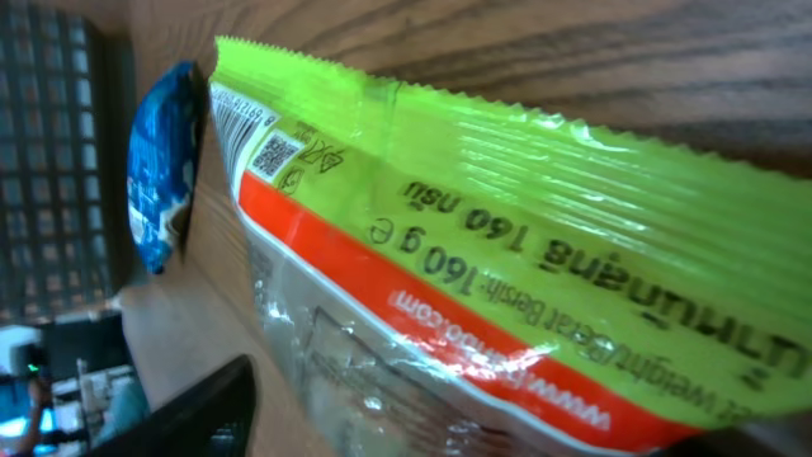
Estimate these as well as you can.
In this wrist-cam shot, is the shiny blue plastic packet right of the fingers? Return a boolean.
false

How far does the TCP still need to travel forward to reach the level of the shiny blue plastic packet?
22.3 cm

